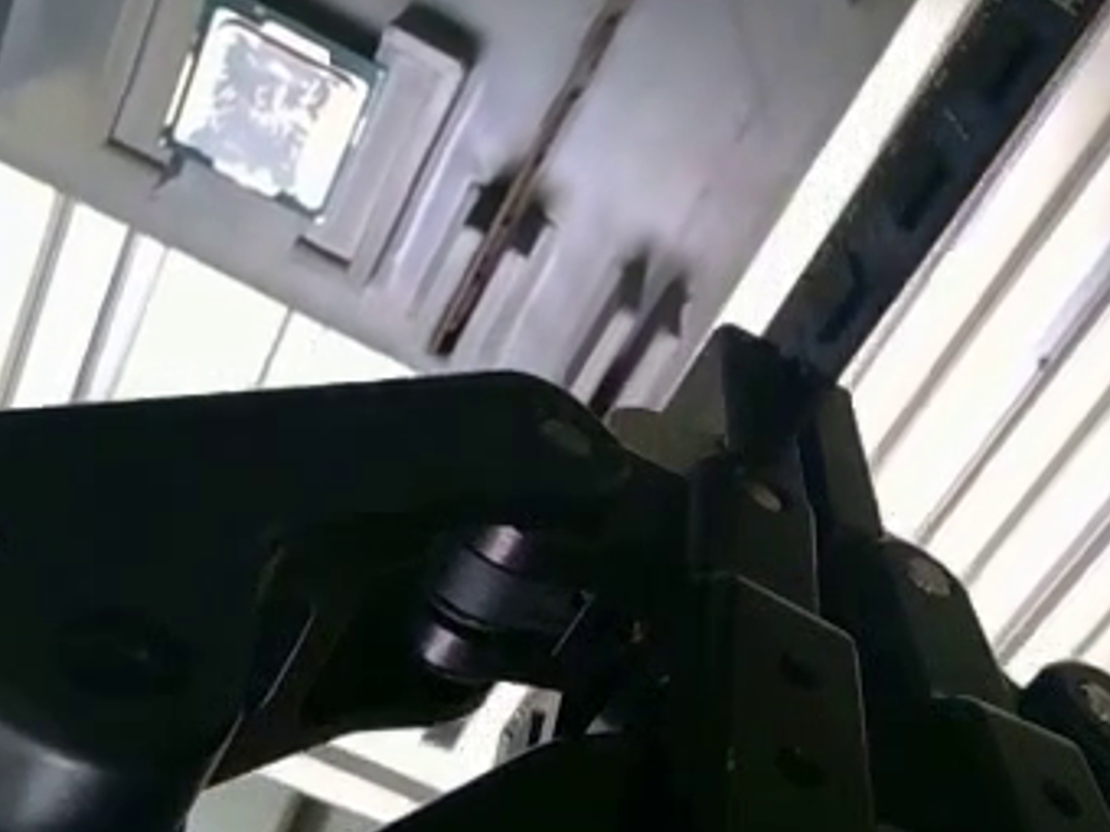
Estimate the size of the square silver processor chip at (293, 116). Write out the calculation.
True span ≈ 3.5 cm
Edge pixels: (188, 68), (351, 143)
Apparent span = √((351 - 188)² + (143 - 68)²) = 179 px
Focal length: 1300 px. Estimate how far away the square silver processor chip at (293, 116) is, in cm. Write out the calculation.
Depth = focal length · true span / apparent span = 1300 · 3.5 / 179 = 25.4 cm
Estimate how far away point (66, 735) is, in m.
0.066
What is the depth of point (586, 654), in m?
0.111
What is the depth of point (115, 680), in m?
0.070
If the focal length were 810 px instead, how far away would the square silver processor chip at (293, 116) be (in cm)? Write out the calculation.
Depth = focal length · true span / apparent span = 810 · 3.5 / 179 = 15.8 cm
